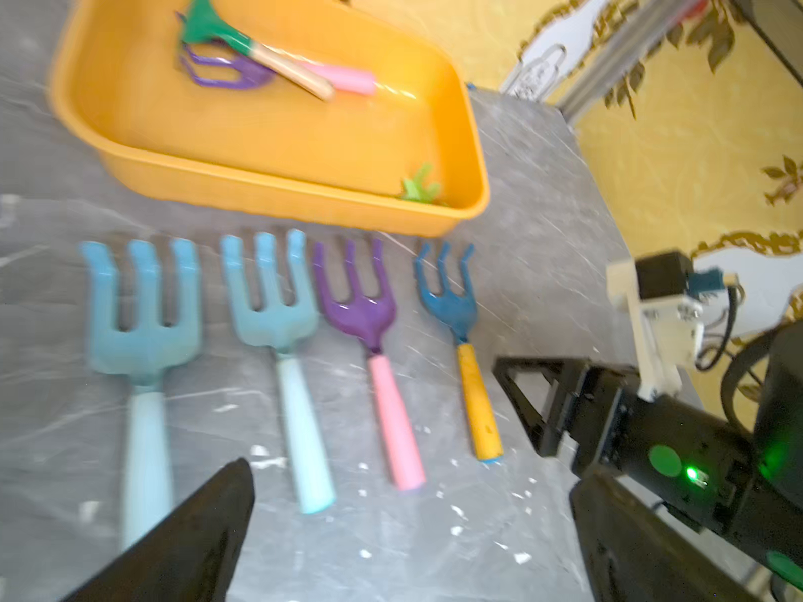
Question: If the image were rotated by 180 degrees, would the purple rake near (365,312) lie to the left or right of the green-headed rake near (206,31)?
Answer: left

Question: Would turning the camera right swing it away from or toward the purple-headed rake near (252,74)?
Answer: away from

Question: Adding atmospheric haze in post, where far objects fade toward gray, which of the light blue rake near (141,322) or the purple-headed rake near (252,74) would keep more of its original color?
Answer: the light blue rake

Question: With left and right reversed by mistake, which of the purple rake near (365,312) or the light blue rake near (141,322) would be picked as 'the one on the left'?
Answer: the purple rake

